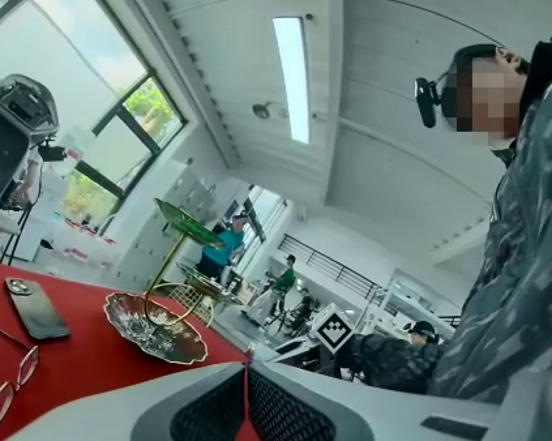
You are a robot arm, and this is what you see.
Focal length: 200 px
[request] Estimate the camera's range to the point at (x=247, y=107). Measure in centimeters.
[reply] 262.3 centimeters
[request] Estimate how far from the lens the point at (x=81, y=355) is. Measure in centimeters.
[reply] 16.2 centimeters
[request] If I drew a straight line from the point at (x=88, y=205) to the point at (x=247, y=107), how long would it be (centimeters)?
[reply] 252.6 centimeters
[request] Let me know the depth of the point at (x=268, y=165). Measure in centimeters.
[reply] 361.8 centimeters
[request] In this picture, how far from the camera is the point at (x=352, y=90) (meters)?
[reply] 1.752 meters
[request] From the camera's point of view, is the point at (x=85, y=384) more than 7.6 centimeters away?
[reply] yes
